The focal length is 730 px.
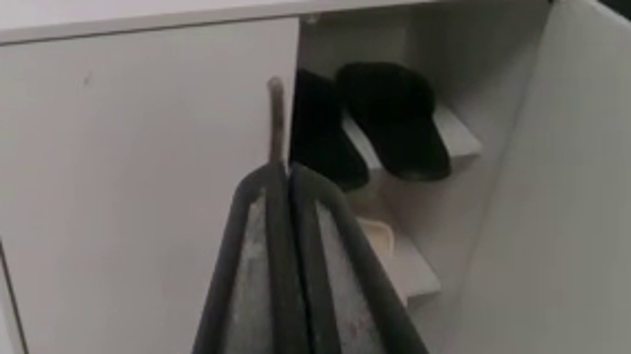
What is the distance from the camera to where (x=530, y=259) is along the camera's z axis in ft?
2.47

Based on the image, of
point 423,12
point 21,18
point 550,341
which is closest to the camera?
point 21,18

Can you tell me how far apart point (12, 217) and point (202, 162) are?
0.15 meters

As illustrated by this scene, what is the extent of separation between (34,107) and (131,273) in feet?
0.62

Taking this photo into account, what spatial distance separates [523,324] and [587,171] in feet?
0.66

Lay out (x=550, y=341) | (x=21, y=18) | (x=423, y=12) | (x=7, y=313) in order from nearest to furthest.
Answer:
1. (x=21, y=18)
2. (x=7, y=313)
3. (x=550, y=341)
4. (x=423, y=12)

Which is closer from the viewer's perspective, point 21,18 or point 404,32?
point 21,18

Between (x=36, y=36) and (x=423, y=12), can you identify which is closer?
(x=36, y=36)

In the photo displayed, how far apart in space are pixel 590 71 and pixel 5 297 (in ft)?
1.72

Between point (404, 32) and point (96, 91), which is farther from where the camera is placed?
point (404, 32)

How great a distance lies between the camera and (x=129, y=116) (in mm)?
532

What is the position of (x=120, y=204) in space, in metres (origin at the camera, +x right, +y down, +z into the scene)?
(-0.158, 0.022, 0.577)

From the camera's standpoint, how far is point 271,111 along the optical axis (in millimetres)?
580

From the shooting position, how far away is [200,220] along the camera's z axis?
62.1 centimetres

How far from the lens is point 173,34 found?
508 mm

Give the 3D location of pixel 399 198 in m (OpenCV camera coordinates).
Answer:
(0.110, 0.030, 1.011)

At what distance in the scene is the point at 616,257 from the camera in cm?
64.3

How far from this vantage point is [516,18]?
70.7cm

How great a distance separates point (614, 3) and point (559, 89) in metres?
0.21

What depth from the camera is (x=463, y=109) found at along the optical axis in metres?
0.82

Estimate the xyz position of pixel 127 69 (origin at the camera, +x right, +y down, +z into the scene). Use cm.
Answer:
(-13.4, -7.6, 50.9)

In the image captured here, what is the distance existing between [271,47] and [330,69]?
0.38 metres

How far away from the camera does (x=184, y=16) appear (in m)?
0.50
